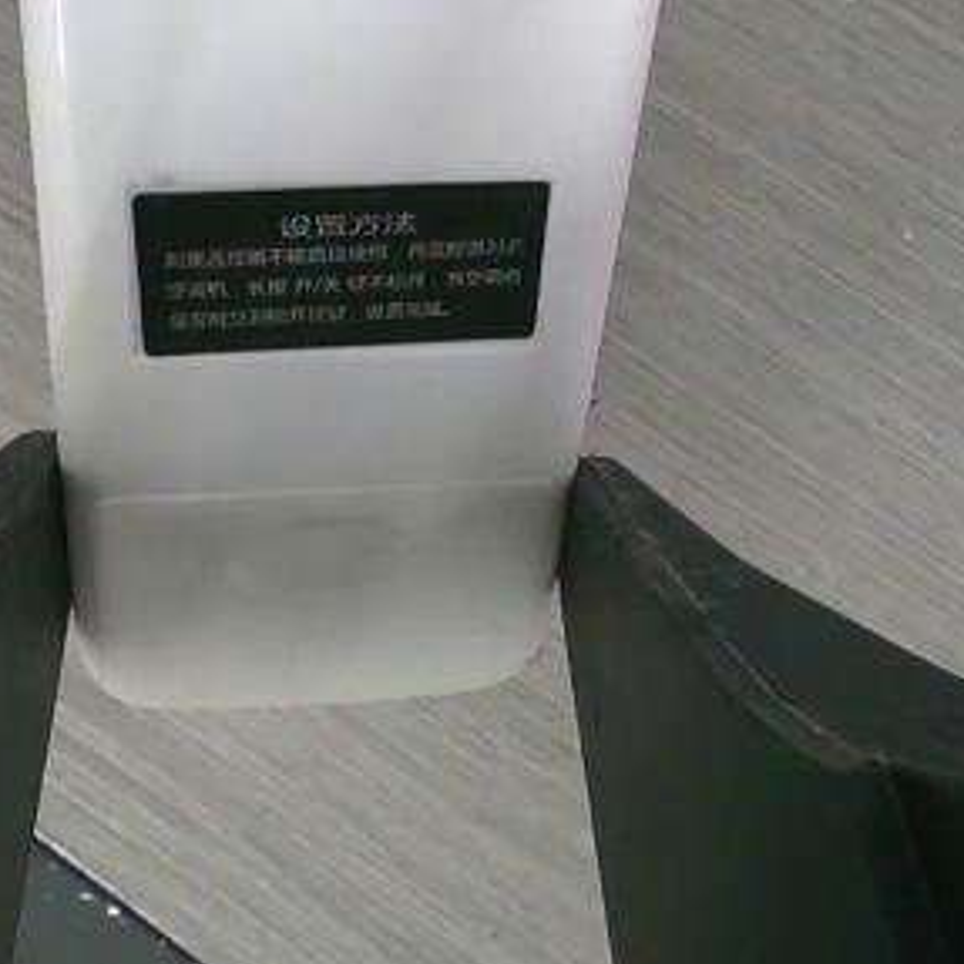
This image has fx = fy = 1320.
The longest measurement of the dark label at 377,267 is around 3.6 centimeters.
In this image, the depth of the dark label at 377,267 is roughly 11.9 centimeters.
